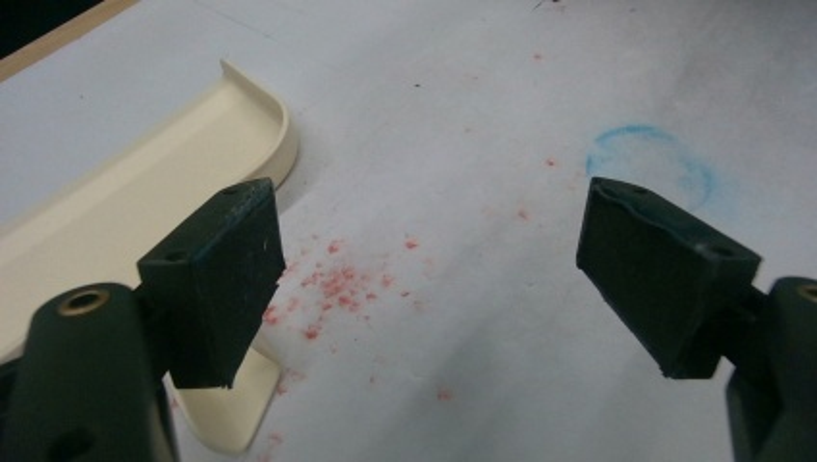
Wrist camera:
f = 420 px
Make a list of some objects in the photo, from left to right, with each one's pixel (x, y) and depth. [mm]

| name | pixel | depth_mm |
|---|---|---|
| cream plastic dustpan | [97, 230] | 202 |
| red crumb | [270, 316] | 161 |

